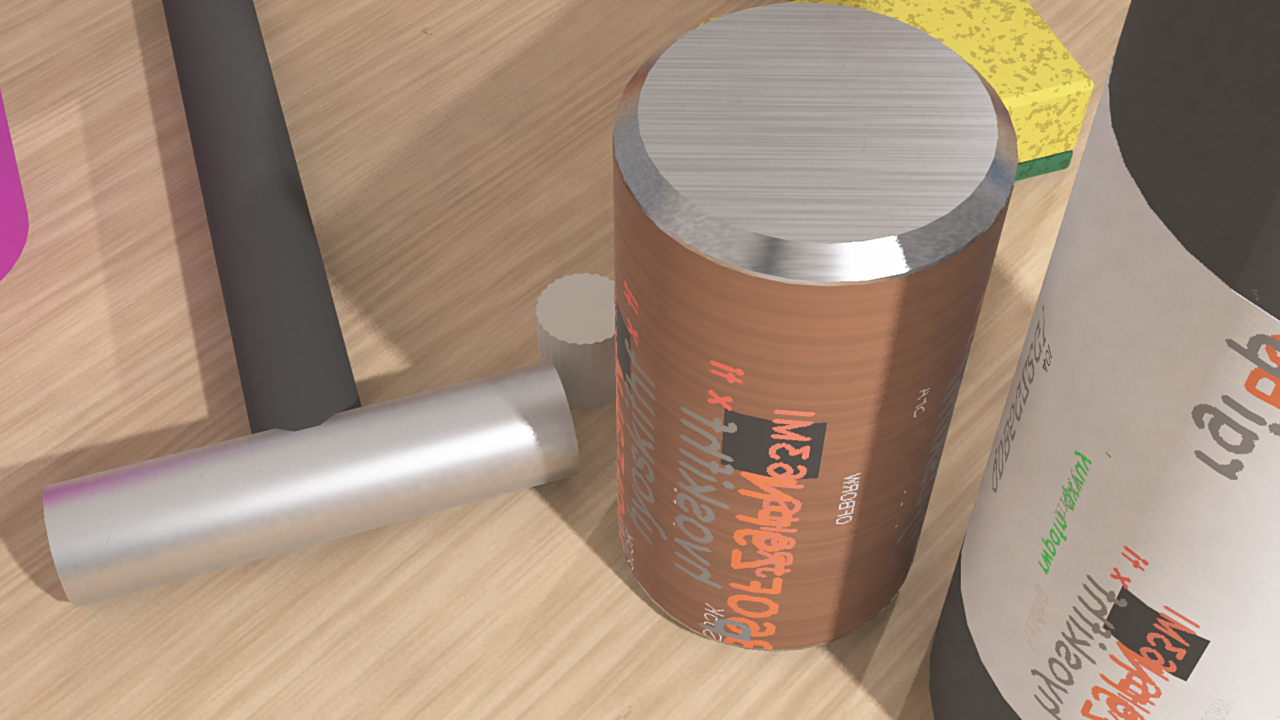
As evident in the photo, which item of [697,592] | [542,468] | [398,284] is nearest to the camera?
[697,592]

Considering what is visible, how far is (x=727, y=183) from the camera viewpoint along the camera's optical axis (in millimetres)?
235

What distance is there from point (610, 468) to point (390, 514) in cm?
5.3

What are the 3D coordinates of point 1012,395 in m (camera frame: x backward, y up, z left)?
(-0.249, -0.006, -0.061)

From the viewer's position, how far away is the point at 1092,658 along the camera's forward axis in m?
0.239

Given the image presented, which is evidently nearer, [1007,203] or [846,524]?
[1007,203]

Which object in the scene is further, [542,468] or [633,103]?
[542,468]

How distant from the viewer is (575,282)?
353 mm

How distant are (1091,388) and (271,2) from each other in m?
0.323

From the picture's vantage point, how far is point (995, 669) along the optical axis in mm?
269

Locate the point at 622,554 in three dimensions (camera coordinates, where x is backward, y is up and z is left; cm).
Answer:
(-33.5, -4.3, 0.4)

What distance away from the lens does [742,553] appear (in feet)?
0.945

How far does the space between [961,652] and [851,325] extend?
83 millimetres

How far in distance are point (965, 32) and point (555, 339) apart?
0.146 m

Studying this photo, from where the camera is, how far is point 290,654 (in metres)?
0.319

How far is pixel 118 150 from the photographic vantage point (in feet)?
1.367

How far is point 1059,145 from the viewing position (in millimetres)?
404

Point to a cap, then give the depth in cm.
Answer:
(580, 337), 34.3 cm
